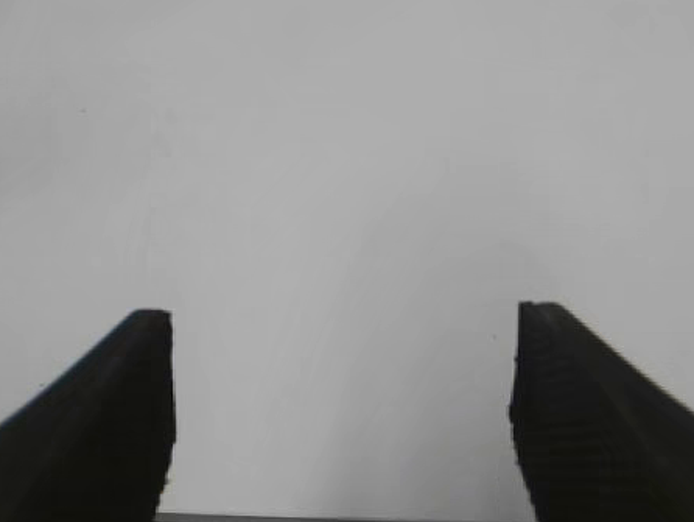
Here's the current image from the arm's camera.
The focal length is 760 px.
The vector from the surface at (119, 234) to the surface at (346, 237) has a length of 5 inches.
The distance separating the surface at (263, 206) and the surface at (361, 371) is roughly 4 inches.
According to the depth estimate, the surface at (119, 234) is 16 inches from the camera.
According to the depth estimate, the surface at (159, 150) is 18 inches from the camera.
